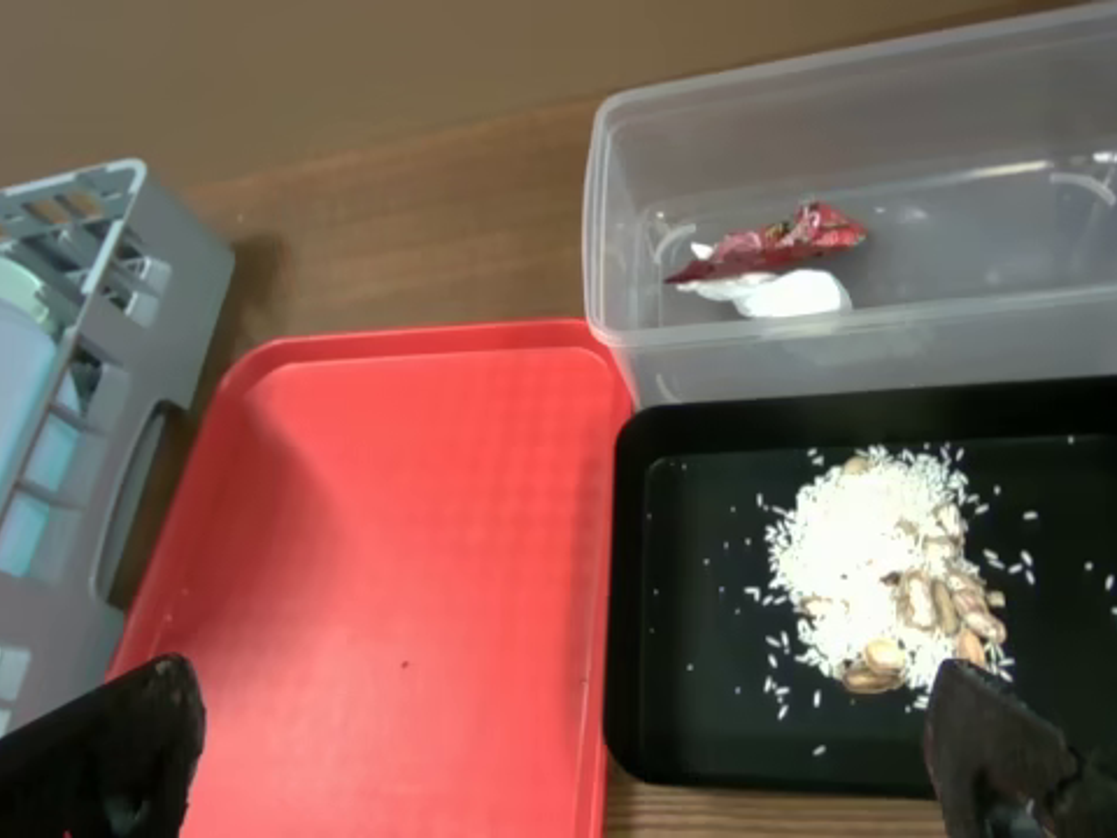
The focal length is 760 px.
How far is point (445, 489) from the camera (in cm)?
45.7
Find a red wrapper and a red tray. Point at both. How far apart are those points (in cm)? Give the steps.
Red wrapper: at (820, 231), depth ≈ 46.0 cm
Red tray: at (375, 585), depth ≈ 43.6 cm
Gap in the image plane ≈ 33.9 cm
Depth gap = 46.0 - 43.6 = 2.4 cm
Distance = sqrt(gap in the image plane^2 + depth gap^2) = sqrt(33.9^2 + 2.4^2) = 34.0 cm
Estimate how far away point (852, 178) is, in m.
0.47
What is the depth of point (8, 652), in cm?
40.4
